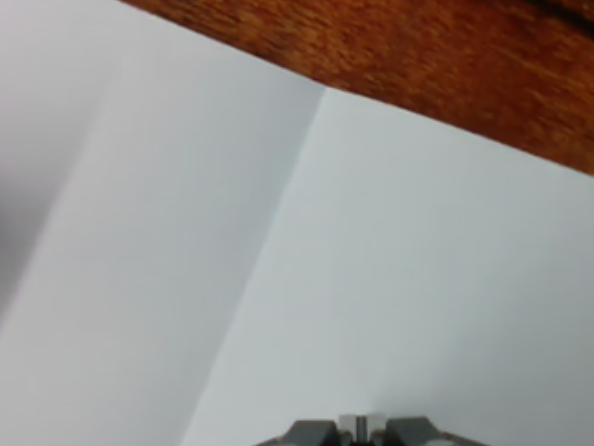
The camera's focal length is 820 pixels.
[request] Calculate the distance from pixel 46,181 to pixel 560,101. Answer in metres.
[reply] Approx. 0.19 m.
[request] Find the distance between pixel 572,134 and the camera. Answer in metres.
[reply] Approx. 0.30 m.
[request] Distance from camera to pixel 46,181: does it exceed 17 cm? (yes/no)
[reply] Yes.
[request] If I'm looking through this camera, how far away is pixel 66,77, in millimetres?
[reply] Approx. 319 mm.
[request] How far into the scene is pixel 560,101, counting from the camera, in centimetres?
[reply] Approx. 30 cm.
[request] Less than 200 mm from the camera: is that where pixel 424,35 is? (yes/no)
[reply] No.
